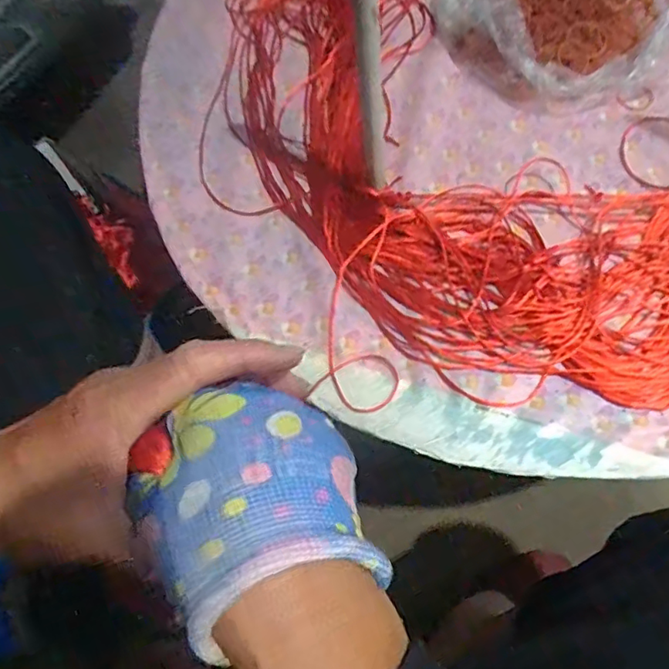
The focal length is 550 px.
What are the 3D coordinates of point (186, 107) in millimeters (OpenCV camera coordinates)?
(-141, -222, 580)

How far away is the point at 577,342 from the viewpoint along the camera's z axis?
1.287 feet

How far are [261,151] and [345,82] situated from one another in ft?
0.326

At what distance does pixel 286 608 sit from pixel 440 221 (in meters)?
0.338

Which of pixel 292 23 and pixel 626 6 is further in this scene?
pixel 292 23

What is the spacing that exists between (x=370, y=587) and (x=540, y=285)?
28.4 centimetres

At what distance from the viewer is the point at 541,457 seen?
0.373 m

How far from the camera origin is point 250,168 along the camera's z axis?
1.724ft

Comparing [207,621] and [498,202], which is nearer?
[207,621]

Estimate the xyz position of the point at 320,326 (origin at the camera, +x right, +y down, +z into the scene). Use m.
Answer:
(-0.009, -0.006, 0.442)

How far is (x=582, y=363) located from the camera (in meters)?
0.387

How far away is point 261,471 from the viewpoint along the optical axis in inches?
8.41

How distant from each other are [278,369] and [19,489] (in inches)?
4.52

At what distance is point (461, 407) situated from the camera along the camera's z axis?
1.304 feet

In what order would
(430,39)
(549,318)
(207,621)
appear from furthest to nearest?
(430,39) > (549,318) > (207,621)

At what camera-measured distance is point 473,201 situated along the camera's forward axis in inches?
17.93

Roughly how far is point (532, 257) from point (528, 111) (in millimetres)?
152

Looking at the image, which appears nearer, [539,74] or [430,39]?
[539,74]

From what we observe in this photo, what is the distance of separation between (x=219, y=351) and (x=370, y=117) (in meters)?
0.246

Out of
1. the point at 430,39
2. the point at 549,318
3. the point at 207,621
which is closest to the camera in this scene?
the point at 207,621

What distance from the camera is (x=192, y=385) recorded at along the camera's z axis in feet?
0.814

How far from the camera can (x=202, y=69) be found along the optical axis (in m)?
0.600

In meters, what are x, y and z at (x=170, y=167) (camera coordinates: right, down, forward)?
(-0.147, -0.154, 0.548)
